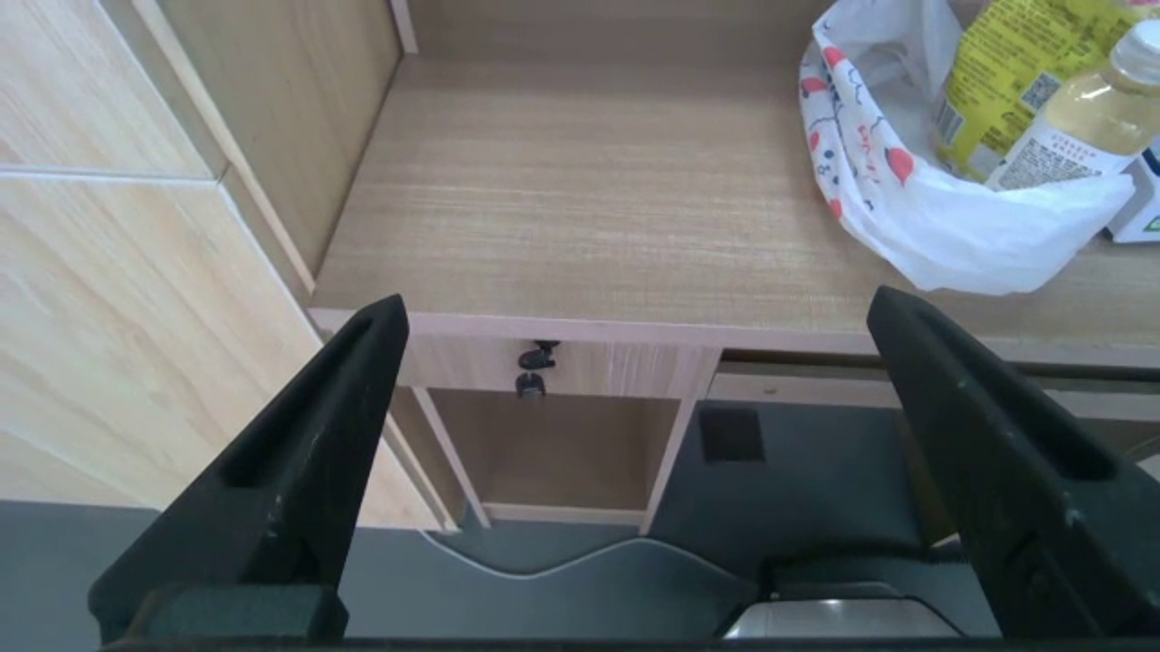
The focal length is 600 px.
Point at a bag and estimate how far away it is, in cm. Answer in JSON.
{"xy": [972, 238], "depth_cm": 36.7}
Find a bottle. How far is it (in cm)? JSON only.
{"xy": [1090, 134], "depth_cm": 34.6}
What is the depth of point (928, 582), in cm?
96.6
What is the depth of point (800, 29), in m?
0.62
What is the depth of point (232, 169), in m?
0.34
